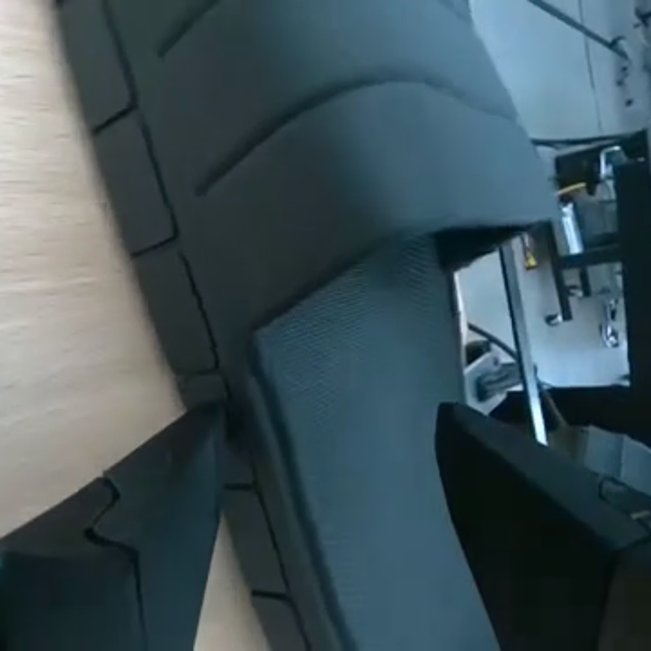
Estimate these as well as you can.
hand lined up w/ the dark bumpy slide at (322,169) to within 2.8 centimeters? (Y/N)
N
